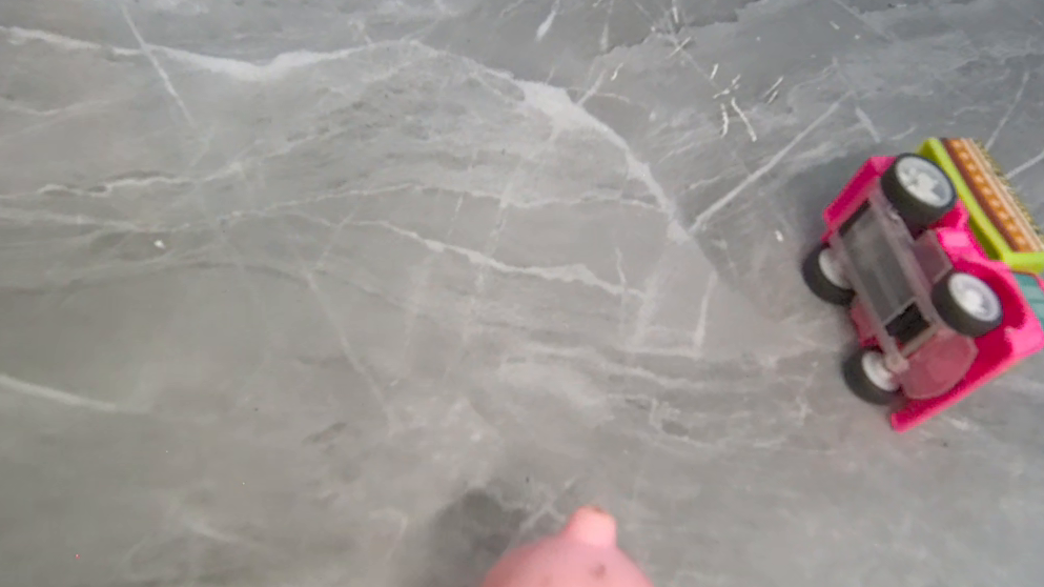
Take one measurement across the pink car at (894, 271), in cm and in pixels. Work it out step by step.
True size ~ 4.5 cm
Endpoints: (844, 190), (970, 392)
Size in pixels = sqrt((970 - 844)**2 + (392 - 190)**2) = 238 px
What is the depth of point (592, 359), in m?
0.135
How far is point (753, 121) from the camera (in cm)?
17.5
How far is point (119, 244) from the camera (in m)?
0.131
